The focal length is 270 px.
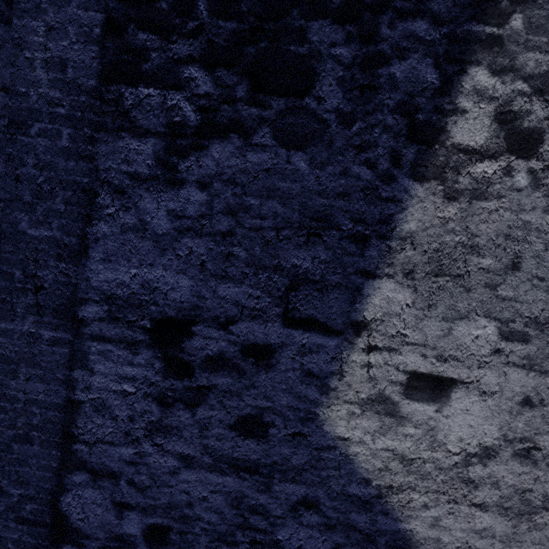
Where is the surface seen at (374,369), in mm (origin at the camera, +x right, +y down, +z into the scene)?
(524, 497, 1439)

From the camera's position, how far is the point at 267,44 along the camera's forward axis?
4.19 ft

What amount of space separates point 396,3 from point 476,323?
1.55 m

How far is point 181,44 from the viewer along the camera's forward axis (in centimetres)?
129

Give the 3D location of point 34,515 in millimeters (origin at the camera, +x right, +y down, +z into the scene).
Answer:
(-1421, 1431, 1627)

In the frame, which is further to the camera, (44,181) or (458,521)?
(458,521)

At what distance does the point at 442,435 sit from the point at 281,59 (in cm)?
206

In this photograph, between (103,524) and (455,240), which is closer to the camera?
(455,240)

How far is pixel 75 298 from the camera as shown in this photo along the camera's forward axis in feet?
4.78

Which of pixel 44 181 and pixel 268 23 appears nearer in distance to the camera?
pixel 268 23

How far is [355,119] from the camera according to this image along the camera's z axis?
130 cm

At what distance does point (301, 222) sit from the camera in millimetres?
1365

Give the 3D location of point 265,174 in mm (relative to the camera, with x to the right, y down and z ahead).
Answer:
(-44, -490, 1346)

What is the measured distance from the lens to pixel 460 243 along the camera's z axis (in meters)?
1.35

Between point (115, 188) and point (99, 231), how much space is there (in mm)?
234

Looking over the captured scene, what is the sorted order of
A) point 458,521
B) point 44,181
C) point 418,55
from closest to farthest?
point 418,55 → point 44,181 → point 458,521

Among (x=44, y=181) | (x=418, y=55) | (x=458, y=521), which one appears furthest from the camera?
(x=458, y=521)

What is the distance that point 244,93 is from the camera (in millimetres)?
1306

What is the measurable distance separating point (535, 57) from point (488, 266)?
95 centimetres

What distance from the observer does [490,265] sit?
4.44ft

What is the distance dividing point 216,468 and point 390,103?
210cm

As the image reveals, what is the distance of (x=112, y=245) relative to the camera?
1.42 m

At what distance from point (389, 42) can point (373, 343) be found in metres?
1.43
